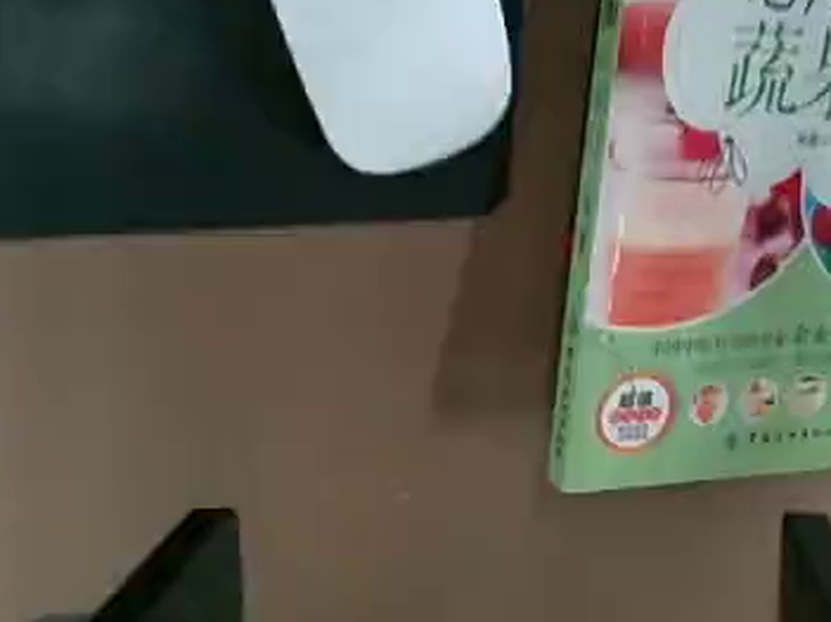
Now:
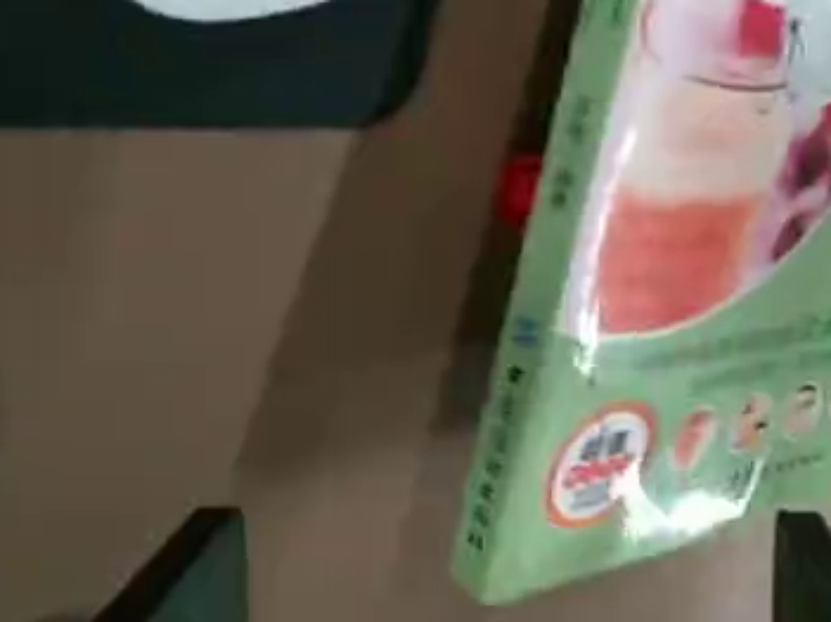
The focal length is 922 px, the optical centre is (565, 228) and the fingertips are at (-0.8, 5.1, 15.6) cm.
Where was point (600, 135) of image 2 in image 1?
[596, 213]
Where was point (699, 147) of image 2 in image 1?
[667, 217]
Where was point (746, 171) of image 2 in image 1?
[709, 229]
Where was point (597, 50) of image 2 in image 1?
[591, 168]
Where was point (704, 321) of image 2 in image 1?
[697, 324]
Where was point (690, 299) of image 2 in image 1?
[683, 309]
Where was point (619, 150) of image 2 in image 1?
[613, 220]
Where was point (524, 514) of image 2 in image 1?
[582, 437]
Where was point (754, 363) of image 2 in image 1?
[753, 356]
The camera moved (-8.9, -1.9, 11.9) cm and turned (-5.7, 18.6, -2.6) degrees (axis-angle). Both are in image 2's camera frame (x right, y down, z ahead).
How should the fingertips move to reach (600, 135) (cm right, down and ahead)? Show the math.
In image 1: (596, 213)
Lens distortion: small
Without the rotation = (596, 213) rotated by (5.7, -18.6, 2.6) degrees = (291, 112)
Shift in x = 291 - 600 = -309 px
Pixels from centre = 291 - 565 = -274 px
Depth = (focal length × move right - pixels from centre × move ahead) / shift = (922 × (-8.9) - (-274) × 11.9) / (-309) = (-8205.8 - (-3260.6)) / (-309) = -4945.2 / (-309) = 16.0 cm
Right of the camera = (x - centre x) × depth / focal length = (600 - 565) × 16.0 / 922 = 0.6 cm
Down from the camera = (y - centre y) × depth / focal length = (135 - 228) × 16.0 / 922 = -1.6 cm
Offset = (right, down, depth) - fingertips = (0.6, -1.6, 16.0) - (-0.8, 5.1, 15.6) = (1.4, -6.7, 0.4) cm
Between the fingers? no
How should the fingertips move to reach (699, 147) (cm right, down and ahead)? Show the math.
In image 1: (667, 217)
Lens distortion: small
Without the rotation = (667, 217) rotated by (5.7, -18.6, 2.6) degrees = (366, 121)
Shift in x = 366 - 699 = -333 px
Pixels from centre = 366 - 565 = -199 px
Depth = (focal length × move right - pixels from centre × move ahead) / shift = (922 × (-8.9) - (-199) × 11.9) / (-333) = (-8205.8 - (-2368.1)) / (-333) = -5837.7 / (-333) = 17.5 cm
Right of the camera = (x - centre x) × depth / focal length = (699 - 565) × 17.5 / 922 = 2.5 cm
Down from the camera = (y - centre y) × depth / focal length = (147 - 228) × 17.5 / 922 = -1.5 cm
Offset = (right, down, depth) - fingertips = (2.5, -1.5, 17.5) - (-0.8, 5.1, 15.6) = (3.3, -6.6, 1.9) cm
Between the fingers? no
